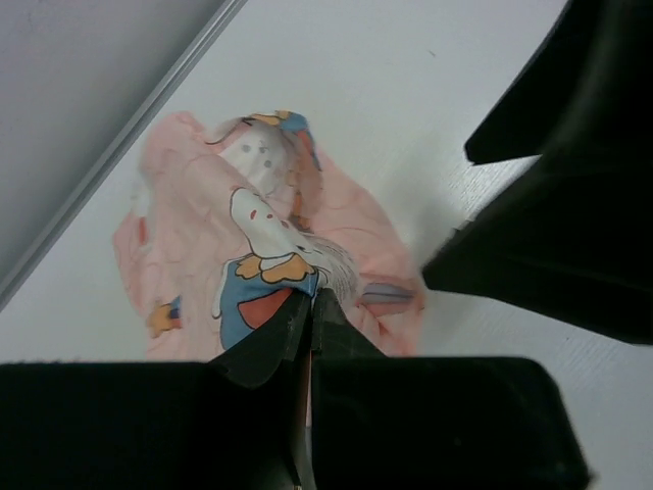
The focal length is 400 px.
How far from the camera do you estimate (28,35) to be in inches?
13.07

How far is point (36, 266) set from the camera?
1.559 feet

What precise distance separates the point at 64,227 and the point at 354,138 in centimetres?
36.3

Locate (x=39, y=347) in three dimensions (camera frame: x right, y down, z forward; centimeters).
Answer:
(-34.7, 11.7, 46.8)

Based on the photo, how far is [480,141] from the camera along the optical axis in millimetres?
205

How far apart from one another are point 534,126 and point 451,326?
237 millimetres

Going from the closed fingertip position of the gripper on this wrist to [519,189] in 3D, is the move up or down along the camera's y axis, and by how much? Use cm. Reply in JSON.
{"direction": "up", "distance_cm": 3.4}

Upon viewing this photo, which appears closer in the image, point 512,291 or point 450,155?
point 512,291

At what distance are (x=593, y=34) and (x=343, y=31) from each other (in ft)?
1.084

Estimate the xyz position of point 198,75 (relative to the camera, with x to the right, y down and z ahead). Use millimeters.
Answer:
(-151, -209, 461)

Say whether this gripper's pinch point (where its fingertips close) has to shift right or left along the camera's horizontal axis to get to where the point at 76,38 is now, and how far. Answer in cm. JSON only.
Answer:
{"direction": "left", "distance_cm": 22.9}

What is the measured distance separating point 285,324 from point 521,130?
0.530 ft

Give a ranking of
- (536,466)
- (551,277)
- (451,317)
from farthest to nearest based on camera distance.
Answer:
(451,317) → (551,277) → (536,466)

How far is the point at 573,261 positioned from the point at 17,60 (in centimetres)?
44.1

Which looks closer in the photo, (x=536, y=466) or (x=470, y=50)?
(x=536, y=466)

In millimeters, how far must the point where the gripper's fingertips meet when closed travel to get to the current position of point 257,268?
22

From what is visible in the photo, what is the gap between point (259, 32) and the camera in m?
0.451

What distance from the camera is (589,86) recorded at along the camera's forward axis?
81 millimetres

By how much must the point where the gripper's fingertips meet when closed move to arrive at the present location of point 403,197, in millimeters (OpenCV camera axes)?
(84, -71, 249)

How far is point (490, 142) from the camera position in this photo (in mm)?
203

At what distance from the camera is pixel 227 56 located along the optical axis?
455mm

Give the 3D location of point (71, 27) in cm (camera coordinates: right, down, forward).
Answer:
(-23.4, -20.6, 35.5)

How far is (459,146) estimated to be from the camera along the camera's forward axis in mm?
393

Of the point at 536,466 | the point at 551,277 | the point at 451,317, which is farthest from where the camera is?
the point at 451,317

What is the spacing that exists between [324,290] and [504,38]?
0.395 m

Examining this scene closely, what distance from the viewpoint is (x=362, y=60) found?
422 millimetres

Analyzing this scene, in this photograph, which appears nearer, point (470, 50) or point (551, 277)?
point (551, 277)
